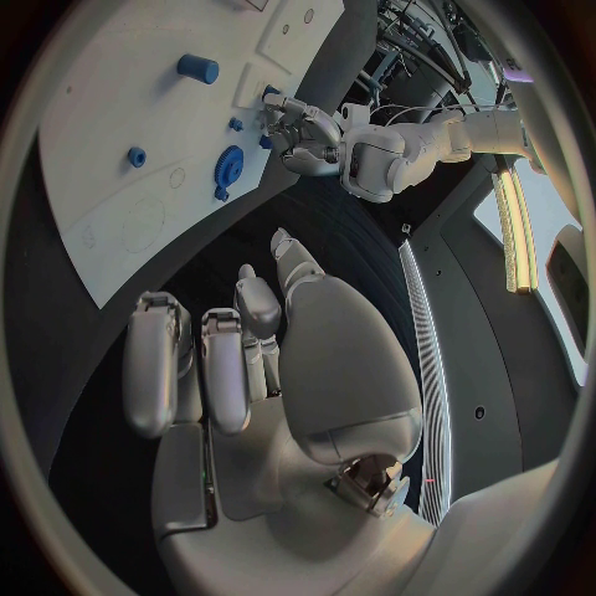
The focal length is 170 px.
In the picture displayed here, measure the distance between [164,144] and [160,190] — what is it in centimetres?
4.8

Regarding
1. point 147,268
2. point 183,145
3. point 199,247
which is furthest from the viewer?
point 199,247

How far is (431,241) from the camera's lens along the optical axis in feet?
6.701

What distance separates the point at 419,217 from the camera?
242.9cm

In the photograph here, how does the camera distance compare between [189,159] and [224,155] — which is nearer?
[189,159]

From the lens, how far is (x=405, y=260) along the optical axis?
2359 mm

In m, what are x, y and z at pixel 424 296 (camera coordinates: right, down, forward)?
(1.618, -0.015, 1.697)

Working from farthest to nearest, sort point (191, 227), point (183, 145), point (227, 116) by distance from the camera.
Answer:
1. point (191, 227)
2. point (227, 116)
3. point (183, 145)

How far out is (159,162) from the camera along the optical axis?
118 mm

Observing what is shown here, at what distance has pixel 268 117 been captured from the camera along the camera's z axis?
0.729 feet

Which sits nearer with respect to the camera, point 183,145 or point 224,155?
point 183,145

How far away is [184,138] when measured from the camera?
0.418 ft

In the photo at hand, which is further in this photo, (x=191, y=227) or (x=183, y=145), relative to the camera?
(x=191, y=227)

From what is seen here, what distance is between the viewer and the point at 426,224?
2348mm

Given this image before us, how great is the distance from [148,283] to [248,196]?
0.971ft

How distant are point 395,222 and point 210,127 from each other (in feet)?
10.352

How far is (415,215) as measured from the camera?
7.967ft

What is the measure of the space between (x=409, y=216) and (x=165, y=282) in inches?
133.83

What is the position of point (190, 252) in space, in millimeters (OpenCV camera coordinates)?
(-209, -74, 301)

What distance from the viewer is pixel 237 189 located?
0.317 metres

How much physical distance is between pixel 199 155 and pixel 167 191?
0.056m

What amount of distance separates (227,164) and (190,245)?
5.82 inches

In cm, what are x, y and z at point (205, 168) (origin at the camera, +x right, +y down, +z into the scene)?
(-12.5, -14.8, 19.3)
